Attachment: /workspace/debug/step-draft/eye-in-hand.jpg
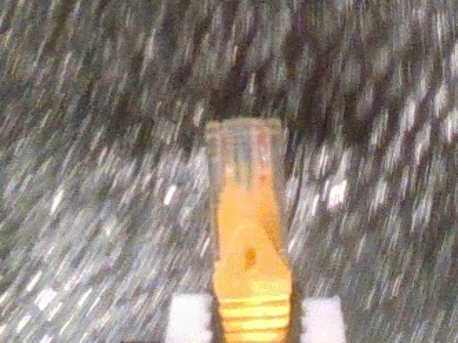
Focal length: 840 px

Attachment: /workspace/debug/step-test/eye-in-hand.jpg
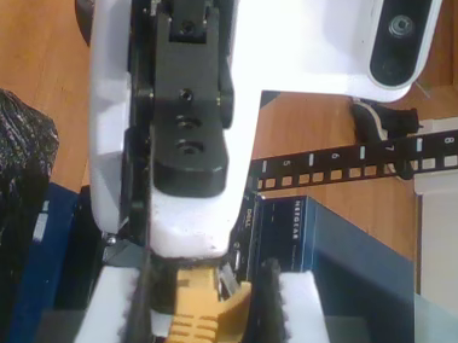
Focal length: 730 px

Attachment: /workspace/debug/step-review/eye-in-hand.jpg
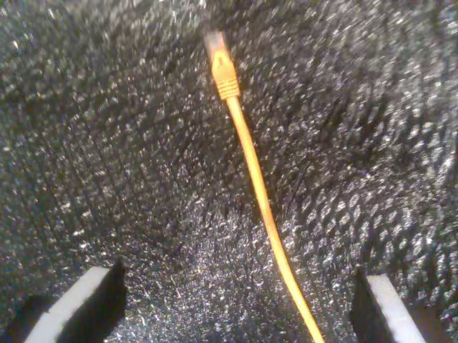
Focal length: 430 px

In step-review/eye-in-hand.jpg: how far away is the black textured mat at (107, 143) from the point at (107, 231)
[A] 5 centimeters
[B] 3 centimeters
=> A
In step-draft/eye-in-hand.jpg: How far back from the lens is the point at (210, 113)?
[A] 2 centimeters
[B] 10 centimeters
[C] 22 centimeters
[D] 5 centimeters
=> C
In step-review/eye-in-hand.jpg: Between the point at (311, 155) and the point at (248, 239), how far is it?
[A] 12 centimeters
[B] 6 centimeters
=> B
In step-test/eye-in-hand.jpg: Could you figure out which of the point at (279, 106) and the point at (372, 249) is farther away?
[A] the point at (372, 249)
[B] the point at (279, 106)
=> B
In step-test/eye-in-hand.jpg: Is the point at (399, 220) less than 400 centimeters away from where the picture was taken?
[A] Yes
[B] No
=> A
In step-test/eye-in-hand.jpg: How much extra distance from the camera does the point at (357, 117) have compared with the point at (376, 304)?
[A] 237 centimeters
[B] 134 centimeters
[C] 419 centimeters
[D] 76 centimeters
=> A
